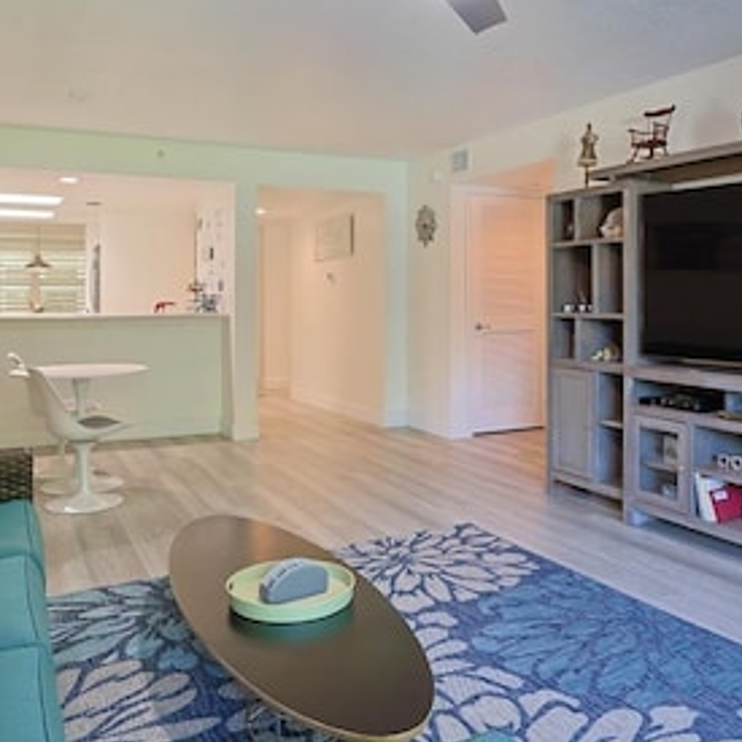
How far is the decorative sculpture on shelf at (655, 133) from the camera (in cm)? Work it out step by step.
Endpoints: (652, 108), (652, 158)
Physical span ≈ 28.3 cm
Span in the image = 158 - 108 = 50 px
Focal length ≈ 760 px
Depth = focal length · physical span / span in the image = 760 · 28.3 / 50 = 430.2 cm
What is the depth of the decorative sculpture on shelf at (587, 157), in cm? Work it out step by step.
Endpoints: (590, 123), (585, 182)
Physical span ≈ 36.1 cm
Span in the image = √((590 - 585)² + (182 - 123)²) = 59 px
Depth = focal length · physical span / span in the image = 760 · 36.1 / 59 = 465.0 cm
